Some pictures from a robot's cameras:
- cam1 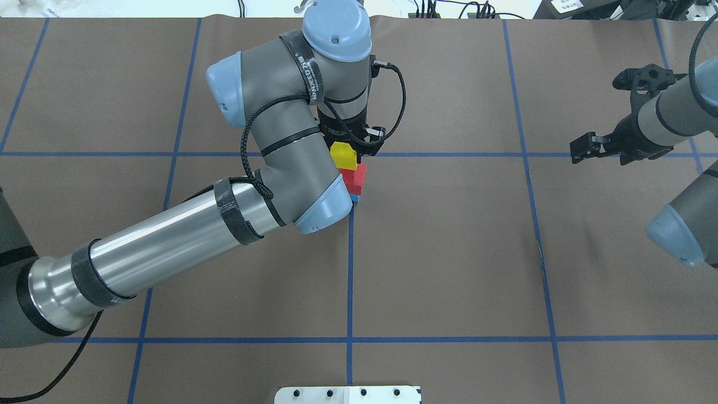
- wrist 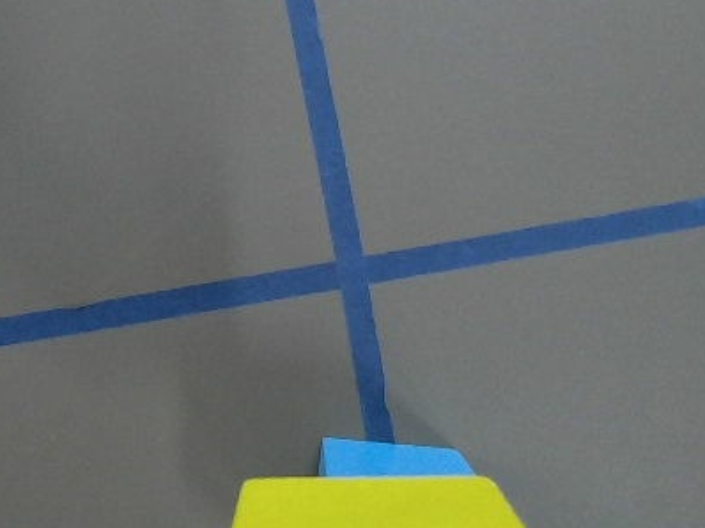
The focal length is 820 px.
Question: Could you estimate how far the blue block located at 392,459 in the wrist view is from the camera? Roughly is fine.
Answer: 11 inches.

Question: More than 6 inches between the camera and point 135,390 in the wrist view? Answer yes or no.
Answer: Yes.

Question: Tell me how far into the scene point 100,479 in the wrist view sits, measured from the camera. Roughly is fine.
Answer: 11 inches.

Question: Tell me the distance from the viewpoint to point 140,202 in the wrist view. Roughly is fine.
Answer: 11 inches.

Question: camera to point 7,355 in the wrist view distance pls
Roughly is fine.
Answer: 11 inches.

